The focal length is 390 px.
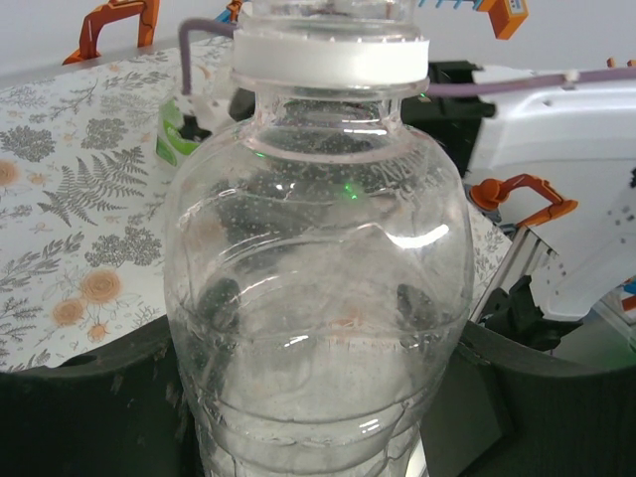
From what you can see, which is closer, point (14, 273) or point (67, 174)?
point (14, 273)

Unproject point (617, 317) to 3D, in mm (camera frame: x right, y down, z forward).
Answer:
(604, 155, 766)

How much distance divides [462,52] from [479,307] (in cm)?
47.0

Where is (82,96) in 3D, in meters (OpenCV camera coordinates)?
(-0.344, -0.212, 0.572)

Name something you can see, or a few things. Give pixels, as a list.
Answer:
- clear bottle (318, 299)

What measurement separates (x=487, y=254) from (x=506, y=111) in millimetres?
527

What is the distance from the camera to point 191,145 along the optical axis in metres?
0.503

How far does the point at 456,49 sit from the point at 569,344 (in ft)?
1.900

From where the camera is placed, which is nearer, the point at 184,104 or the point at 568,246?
the point at 184,104

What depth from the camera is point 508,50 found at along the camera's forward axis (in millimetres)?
676

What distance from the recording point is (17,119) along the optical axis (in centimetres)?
51.5

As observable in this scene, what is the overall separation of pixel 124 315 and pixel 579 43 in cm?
76.9

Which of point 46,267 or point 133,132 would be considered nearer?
point 46,267

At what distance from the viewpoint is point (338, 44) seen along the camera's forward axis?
0.221ft

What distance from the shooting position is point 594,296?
442 mm

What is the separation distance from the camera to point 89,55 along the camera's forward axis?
25.07 inches

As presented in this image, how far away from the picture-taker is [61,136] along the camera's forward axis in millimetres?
525

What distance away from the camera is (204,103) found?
326 millimetres
